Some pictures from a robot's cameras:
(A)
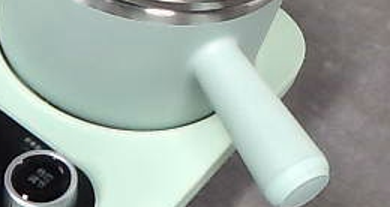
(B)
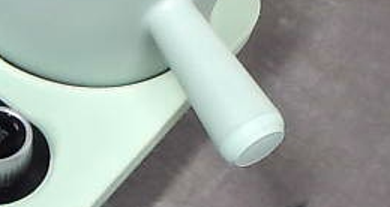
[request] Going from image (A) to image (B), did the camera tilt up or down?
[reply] down
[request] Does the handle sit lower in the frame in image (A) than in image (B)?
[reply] yes
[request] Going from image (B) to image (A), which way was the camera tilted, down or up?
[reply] up
